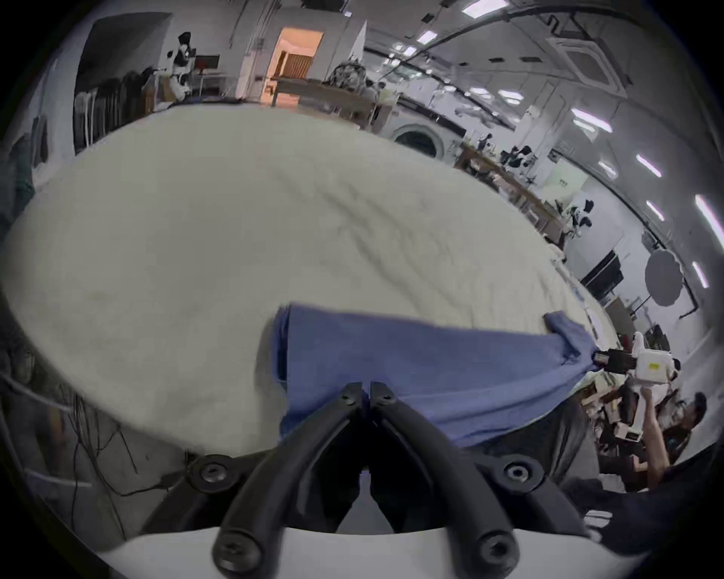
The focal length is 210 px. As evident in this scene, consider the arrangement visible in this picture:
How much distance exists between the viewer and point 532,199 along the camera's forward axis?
1.61 metres

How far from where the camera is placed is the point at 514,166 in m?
3.21

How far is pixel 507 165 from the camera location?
3348 millimetres

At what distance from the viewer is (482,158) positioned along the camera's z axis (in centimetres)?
139.1

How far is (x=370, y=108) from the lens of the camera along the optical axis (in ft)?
3.94

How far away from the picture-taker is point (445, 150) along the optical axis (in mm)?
1371

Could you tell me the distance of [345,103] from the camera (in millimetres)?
1179

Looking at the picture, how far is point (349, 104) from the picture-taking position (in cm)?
118.7
